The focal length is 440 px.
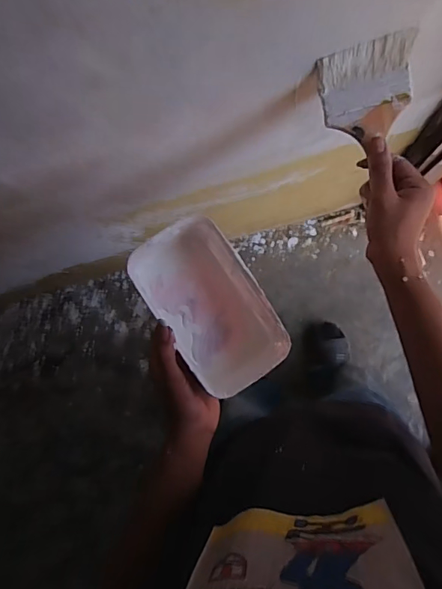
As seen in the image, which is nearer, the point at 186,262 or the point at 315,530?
the point at 315,530

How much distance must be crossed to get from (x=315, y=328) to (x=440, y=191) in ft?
1.925

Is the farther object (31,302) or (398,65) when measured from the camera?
(31,302)

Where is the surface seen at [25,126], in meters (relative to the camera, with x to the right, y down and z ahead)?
(-0.198, -0.169, 0.441)

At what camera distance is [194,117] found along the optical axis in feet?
1.762

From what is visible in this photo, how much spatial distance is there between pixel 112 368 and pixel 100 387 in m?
0.075

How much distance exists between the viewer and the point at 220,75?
45.5 centimetres

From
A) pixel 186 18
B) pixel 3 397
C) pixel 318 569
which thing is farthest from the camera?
pixel 3 397

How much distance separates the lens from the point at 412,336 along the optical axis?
1.567ft

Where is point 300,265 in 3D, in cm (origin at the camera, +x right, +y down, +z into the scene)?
(26.0, -9.5, 145.8)

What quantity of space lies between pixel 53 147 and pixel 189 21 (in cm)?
21.6

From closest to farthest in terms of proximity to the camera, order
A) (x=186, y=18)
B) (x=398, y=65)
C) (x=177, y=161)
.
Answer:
(x=186, y=18)
(x=398, y=65)
(x=177, y=161)

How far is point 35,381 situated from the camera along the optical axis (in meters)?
1.600

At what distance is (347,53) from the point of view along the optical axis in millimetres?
465

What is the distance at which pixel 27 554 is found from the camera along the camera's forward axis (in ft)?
4.603

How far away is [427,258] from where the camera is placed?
1.410 meters

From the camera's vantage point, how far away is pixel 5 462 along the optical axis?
1569 millimetres

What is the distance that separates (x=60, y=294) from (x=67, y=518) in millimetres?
765

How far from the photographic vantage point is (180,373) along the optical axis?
456 mm

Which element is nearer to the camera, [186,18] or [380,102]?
[186,18]

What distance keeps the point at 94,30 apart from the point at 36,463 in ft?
5.242

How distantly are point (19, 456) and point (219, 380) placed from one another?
1.382 m

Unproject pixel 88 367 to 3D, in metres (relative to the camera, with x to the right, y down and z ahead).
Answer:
(-0.479, 0.264, 1.562)
